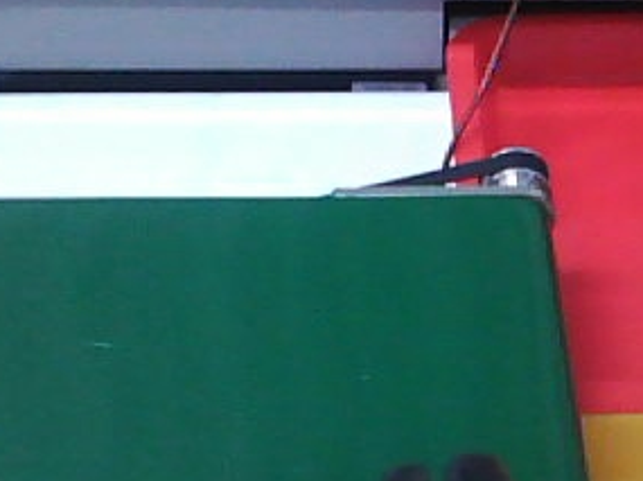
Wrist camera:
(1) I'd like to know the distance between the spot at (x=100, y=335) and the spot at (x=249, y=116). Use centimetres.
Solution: 22.1 centimeters.
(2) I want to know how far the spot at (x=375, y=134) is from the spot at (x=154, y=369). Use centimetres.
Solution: 22.6 centimeters.
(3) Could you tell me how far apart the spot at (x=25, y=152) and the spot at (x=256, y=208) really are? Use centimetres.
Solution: 18.8 centimeters.
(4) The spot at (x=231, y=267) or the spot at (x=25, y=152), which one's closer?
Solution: The spot at (x=231, y=267).
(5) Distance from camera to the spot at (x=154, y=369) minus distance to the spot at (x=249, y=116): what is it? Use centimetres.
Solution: -21.0 centimeters.
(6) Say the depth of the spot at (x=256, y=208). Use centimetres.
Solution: 39.3 centimeters.
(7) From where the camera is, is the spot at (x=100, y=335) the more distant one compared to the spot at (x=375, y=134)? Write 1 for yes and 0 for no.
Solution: 0
